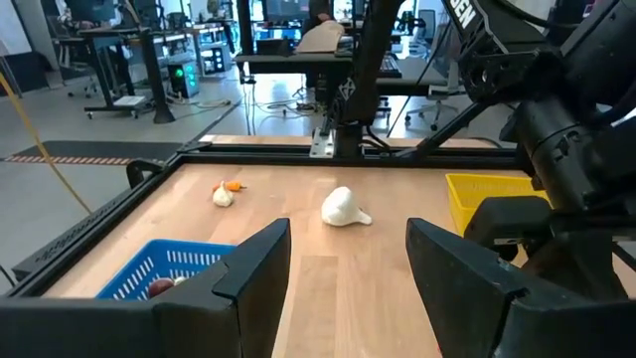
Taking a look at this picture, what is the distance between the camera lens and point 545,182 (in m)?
0.241

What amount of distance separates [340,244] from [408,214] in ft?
0.447

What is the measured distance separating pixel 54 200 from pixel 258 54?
76.50 inches

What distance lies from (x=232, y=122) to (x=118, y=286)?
3.414 meters

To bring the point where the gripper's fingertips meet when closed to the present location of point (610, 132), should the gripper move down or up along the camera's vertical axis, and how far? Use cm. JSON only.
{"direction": "up", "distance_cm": 5.1}

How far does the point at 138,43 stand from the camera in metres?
3.527

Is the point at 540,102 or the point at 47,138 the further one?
the point at 47,138

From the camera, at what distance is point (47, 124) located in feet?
11.927

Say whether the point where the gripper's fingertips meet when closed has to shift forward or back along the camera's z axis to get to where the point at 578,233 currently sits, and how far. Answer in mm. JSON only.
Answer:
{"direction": "forward", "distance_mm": 76}

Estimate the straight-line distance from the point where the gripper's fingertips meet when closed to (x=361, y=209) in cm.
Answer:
39.8

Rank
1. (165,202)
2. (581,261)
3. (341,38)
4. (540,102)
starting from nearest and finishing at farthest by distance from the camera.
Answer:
(581,261) → (540,102) → (165,202) → (341,38)

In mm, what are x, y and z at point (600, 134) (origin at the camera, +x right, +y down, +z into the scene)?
(188, -32, 214)

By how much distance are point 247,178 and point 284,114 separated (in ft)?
10.582

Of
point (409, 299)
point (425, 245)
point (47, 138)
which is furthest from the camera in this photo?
point (47, 138)

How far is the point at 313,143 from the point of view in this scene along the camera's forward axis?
2.419ft

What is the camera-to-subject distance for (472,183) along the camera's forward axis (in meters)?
0.526

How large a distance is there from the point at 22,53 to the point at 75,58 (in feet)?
5.503

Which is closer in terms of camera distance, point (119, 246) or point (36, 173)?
point (119, 246)

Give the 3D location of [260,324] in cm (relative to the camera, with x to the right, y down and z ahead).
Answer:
(-1.4, 3.2, 7.3)

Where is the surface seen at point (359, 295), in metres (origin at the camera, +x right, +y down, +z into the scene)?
(0.045, 0.131, 0.372)

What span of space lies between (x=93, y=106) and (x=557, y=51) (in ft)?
16.010

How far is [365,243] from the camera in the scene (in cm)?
45.7

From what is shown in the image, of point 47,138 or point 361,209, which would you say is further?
point 47,138

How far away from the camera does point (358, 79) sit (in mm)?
568

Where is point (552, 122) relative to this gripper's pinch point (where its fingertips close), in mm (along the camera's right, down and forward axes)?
(165, -64, 132)

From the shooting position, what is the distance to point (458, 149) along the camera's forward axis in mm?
710

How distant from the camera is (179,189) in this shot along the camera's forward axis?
60.0 cm
